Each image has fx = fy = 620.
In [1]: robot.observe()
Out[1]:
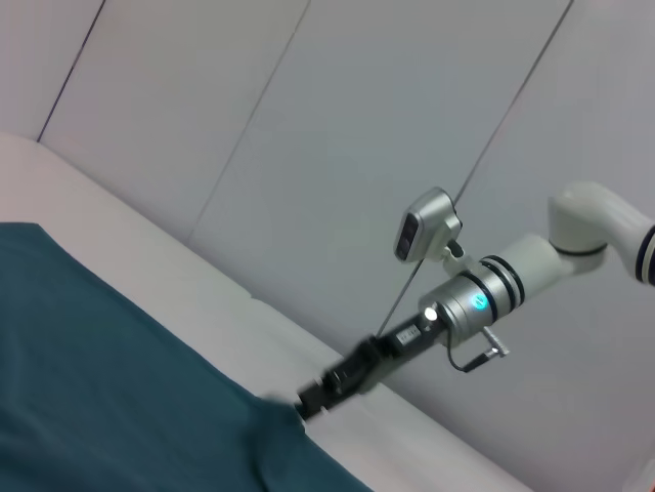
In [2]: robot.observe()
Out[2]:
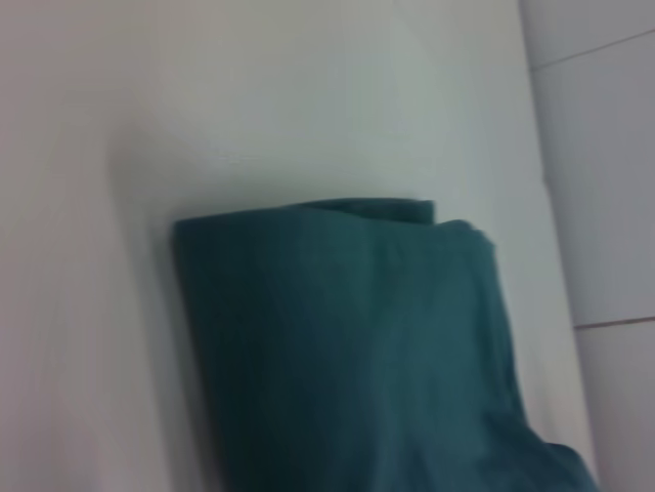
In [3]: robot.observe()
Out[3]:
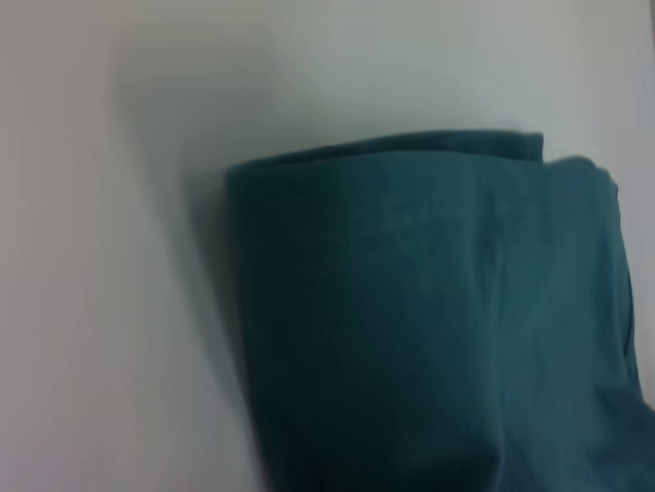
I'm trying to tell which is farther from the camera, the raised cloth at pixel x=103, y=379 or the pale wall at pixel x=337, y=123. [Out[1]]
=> The pale wall is the farther one.
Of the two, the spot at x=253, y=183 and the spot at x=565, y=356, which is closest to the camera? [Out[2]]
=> The spot at x=253, y=183 is nearer the lens.
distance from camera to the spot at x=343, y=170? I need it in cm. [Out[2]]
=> It's roughly 35 cm from the lens.
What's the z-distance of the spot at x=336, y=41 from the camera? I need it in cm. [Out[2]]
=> I'd say 38 cm.
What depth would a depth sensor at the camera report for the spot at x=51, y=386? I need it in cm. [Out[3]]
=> Its depth is about 13 cm.
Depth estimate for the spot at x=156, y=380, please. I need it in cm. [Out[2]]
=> 21 cm from the camera.
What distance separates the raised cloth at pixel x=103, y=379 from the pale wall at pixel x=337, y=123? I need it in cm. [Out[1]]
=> Roughly 63 cm.
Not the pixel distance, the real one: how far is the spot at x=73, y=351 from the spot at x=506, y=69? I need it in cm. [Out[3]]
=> I get 30 cm.
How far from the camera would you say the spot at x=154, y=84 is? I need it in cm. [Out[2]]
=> Approximately 23 cm.
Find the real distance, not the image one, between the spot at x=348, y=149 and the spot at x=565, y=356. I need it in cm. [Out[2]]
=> Around 49 cm.
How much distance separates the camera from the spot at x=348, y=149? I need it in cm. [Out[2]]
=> Roughly 36 cm.
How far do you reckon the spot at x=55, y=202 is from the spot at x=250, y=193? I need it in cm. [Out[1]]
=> I get 31 cm.
